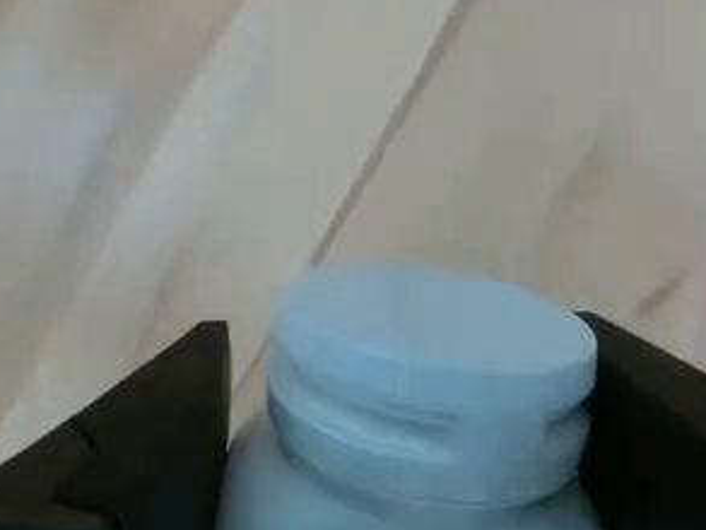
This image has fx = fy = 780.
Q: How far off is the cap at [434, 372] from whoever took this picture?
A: Looks like 3 in.
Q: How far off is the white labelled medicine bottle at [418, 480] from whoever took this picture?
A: Looks like 3 in.
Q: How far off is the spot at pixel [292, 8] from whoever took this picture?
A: Looks like 7 in.
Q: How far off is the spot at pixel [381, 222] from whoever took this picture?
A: Looks like 7 in.
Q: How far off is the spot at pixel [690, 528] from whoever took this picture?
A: Looks like 3 in.
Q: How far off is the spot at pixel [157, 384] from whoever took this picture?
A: Looks like 3 in.
